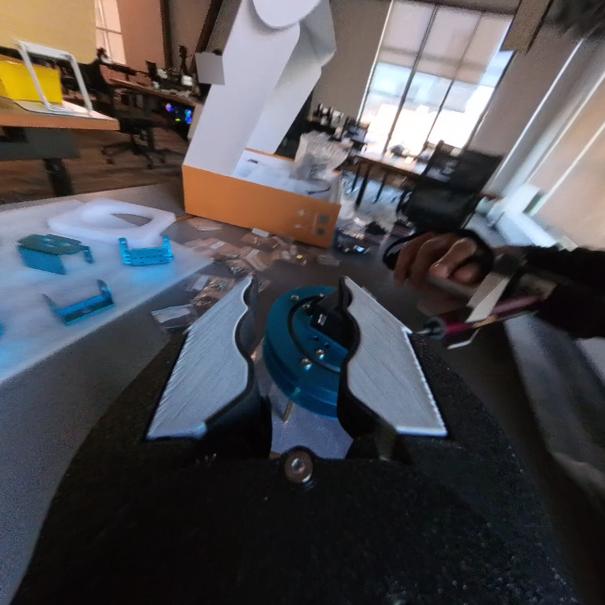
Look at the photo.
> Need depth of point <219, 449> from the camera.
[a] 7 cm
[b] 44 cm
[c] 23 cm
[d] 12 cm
a
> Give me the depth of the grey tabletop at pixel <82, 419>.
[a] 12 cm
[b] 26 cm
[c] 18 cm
c
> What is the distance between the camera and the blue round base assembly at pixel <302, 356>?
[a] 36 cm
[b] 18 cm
b
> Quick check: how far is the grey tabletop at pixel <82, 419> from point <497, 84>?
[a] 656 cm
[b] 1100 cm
a
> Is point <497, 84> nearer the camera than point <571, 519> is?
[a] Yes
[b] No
b
